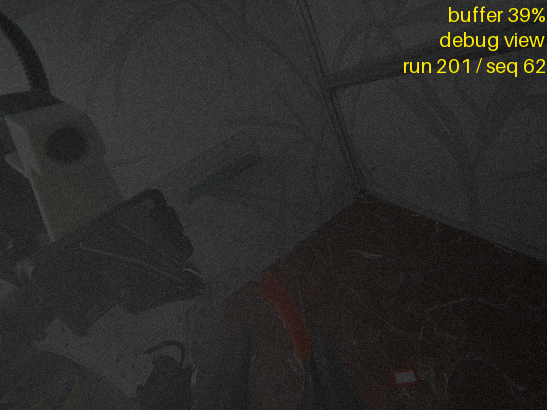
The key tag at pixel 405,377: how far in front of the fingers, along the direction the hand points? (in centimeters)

The fingertips would come level with the key tag at pixel 405,377 after a forward move of 16.4 cm.

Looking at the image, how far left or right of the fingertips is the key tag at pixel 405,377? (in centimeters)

The off-center distance of the key tag at pixel 405,377 from the gripper centerline is 22.2 cm right.

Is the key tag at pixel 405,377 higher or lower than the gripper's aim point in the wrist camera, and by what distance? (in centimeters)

In the end effector frame, the vertical misalignment between the approach axis and the key tag at pixel 405,377 is 33.1 cm down.

